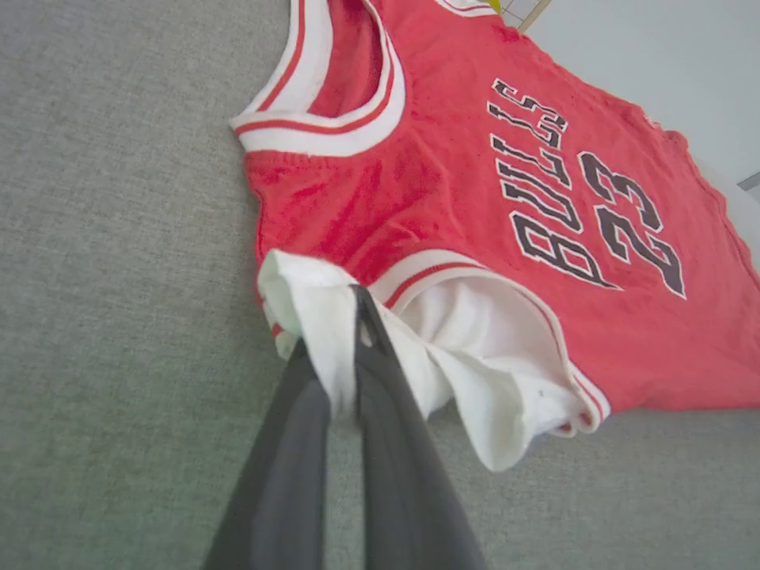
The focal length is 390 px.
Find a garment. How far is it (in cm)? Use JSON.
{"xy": [491, 188], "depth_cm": 21.2}
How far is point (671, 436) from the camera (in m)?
0.201
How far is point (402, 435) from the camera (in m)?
0.064
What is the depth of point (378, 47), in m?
0.220
